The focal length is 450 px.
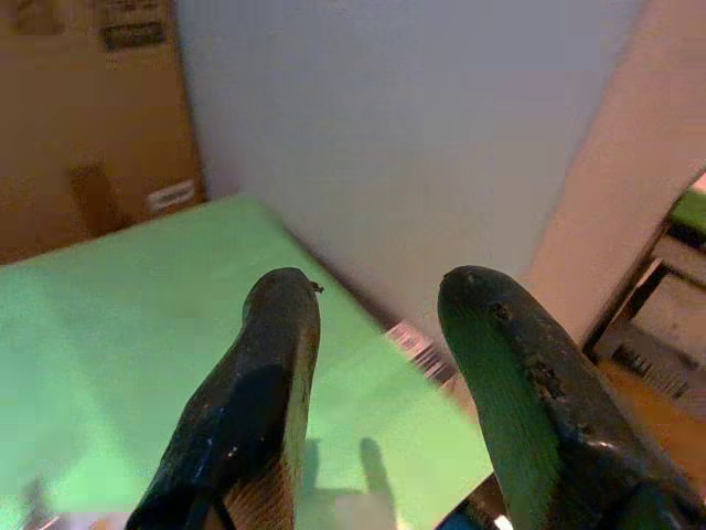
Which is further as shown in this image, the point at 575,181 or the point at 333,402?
the point at 333,402

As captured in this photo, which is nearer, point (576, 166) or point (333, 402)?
point (576, 166)

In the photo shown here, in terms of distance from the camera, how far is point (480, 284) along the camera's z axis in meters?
0.087

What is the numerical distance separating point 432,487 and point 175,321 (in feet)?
0.908

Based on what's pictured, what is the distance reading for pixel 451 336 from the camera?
9.8 centimetres

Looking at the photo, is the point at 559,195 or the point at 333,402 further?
the point at 333,402

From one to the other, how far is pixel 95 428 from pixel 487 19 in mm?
400

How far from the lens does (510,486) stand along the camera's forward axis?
0.074m

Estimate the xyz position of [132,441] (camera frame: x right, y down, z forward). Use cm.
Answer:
(-17.0, 13.7, 33.8)

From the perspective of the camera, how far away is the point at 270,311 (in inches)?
3.08

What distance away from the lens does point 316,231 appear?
51.6cm

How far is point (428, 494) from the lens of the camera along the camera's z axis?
0.329 m

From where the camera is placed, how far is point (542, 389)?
62mm

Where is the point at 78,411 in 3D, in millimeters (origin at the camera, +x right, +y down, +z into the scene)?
(-221, 119, 352)

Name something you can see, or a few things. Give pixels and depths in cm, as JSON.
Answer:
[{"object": "pale blue wall", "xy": [386, 133], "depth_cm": 37.1}]

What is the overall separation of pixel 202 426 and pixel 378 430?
33.0 cm

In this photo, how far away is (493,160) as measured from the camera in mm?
303

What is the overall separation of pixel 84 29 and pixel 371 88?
0.337 meters
